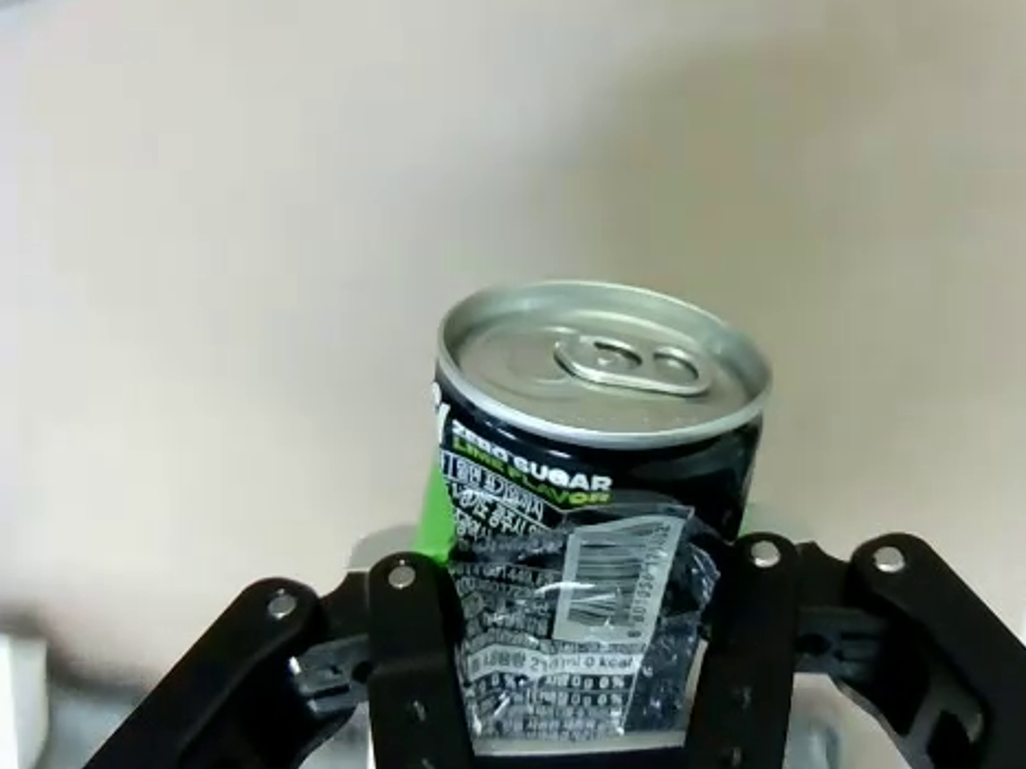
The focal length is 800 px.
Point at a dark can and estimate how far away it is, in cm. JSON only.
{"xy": [585, 394], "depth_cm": 11.6}
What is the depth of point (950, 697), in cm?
8.2
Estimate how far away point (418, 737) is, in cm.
7.9
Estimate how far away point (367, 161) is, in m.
0.219
